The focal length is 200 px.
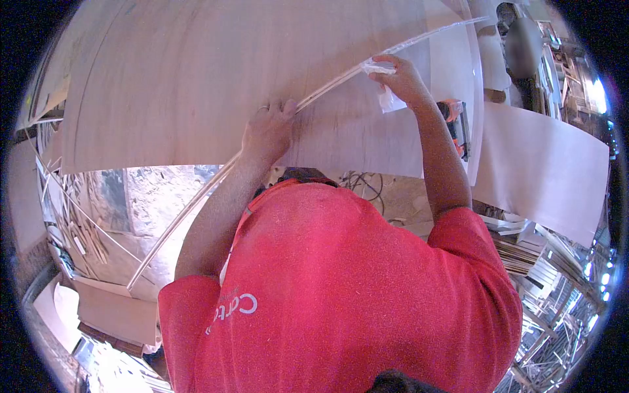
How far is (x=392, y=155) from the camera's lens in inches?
19.93

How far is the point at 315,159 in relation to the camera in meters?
0.457

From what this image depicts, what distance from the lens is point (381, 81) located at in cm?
35.2

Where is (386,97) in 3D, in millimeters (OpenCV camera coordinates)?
(154, -228, 369)

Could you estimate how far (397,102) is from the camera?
1.192ft

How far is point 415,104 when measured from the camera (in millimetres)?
319

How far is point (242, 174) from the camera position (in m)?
0.319

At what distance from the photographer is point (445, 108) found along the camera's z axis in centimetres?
44.1

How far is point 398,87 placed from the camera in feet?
1.086

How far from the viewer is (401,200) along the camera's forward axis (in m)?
1.783
